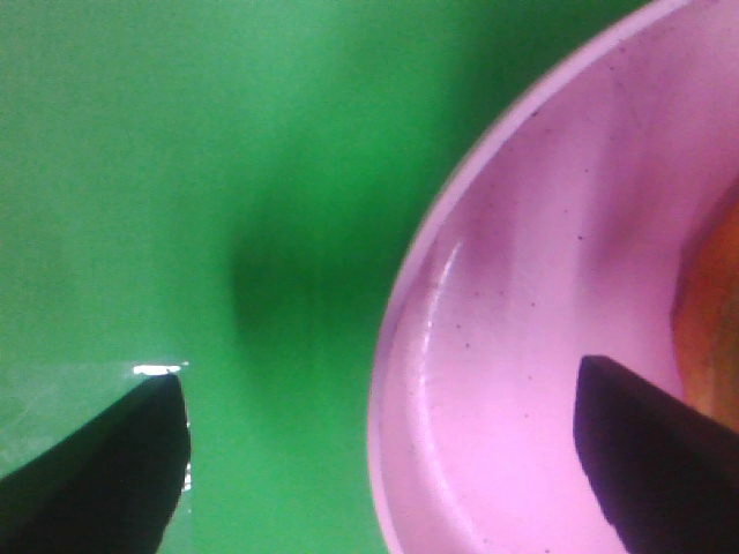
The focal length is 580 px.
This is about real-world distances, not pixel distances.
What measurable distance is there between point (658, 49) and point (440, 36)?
1.86 inches

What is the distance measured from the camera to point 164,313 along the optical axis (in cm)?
14.5

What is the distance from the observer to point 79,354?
0.146 meters

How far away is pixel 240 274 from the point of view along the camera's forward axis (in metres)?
0.144

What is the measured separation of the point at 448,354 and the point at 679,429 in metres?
0.061

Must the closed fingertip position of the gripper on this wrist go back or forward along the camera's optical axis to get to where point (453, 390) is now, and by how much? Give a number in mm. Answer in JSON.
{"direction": "forward", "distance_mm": 28}

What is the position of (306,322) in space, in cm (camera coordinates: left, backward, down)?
(1.6, -15.0, 1.7)

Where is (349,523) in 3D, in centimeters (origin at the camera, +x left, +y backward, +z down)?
(0.6, -17.1, 7.9)

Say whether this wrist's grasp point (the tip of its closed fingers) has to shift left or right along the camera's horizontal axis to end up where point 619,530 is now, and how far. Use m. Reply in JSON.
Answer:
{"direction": "right", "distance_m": 0.043}

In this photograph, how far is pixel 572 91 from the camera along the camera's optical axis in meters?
0.128

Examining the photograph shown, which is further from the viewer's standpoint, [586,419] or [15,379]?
[15,379]

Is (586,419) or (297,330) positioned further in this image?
(297,330)

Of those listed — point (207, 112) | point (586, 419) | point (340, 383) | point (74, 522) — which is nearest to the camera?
point (74, 522)

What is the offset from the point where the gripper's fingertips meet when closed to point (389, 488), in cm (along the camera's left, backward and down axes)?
(-0.5, -2.3, 2.6)

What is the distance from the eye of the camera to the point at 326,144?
0.136m

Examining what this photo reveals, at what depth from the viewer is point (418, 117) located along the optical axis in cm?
13.7

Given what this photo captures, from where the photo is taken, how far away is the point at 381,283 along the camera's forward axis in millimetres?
148

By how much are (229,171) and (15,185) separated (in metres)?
0.048

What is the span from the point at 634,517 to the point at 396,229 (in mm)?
78

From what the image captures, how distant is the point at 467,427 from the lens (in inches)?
5.99

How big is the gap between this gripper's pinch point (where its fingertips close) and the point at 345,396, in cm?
3.9

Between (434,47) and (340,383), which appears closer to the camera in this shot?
(434,47)

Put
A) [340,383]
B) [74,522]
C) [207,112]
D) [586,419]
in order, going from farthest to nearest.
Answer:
[340,383], [207,112], [586,419], [74,522]

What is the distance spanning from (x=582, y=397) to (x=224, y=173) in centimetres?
9.2

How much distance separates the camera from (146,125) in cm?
13.1

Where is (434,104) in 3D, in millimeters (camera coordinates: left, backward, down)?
(-15, -136, -36)
